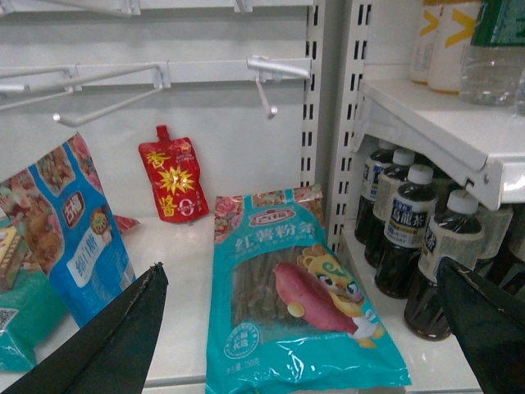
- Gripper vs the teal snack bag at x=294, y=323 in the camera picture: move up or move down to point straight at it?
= down
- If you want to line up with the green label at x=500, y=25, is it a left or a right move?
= right
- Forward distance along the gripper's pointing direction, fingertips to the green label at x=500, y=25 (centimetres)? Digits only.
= 30.4
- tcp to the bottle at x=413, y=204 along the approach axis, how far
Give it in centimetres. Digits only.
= 29.8
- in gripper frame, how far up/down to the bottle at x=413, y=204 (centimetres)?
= down by 15.1
